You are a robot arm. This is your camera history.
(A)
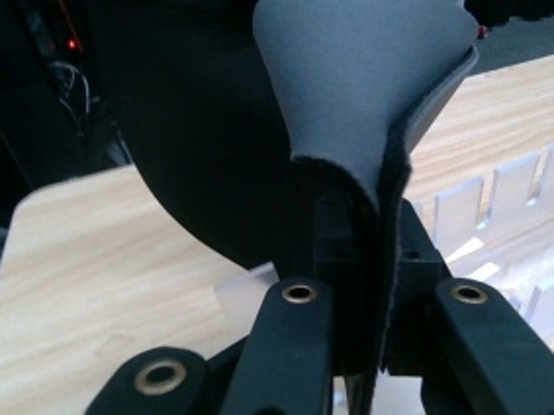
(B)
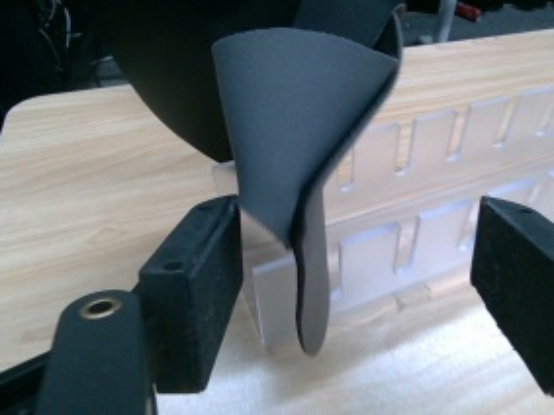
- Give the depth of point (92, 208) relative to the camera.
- 28.7 centimetres.
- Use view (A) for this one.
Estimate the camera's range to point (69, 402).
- 22.8 centimetres.
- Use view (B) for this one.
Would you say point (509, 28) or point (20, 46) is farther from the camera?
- Point (509, 28).
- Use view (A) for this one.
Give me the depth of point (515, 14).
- 204.7 centimetres.
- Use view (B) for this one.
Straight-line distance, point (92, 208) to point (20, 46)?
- 109.6 centimetres.
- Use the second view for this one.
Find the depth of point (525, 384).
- 19.2 centimetres.
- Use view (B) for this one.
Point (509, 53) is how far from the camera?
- 42.2 centimetres.
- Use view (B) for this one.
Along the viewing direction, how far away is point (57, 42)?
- 140.3 centimetres.
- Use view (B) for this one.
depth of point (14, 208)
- 28.9 centimetres.
